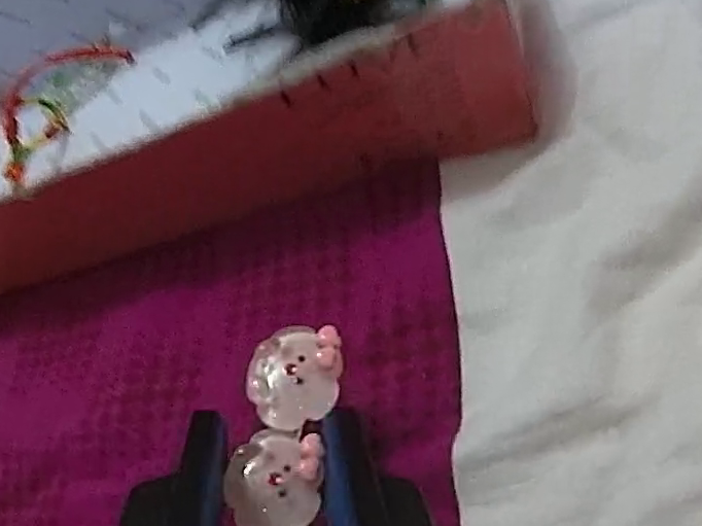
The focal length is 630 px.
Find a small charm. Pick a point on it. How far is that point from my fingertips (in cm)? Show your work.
Where the fingertips would meet: pixel (273, 442), depth ~ 12.9 cm
Small charm: pixel (293, 374), depth ~ 12.3 cm
Ahead = object depth - fingertip depth = 12.3 - 12.9 = -0.6 cm
Right of the fingertips ~ 0.4 cm
Down from the fingertips ~ -1.6 cm
Straight-line distance = sqrt(ahead**2 + right**2 + down**2) = sqrt((-0.6)**2 + 0.4**2 + (-1.6)**2) = 1.8 cm
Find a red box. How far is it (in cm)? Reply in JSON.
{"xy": [190, 137], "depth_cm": 16.3}
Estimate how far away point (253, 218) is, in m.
0.191
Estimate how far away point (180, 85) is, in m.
0.258
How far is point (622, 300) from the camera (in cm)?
12.5
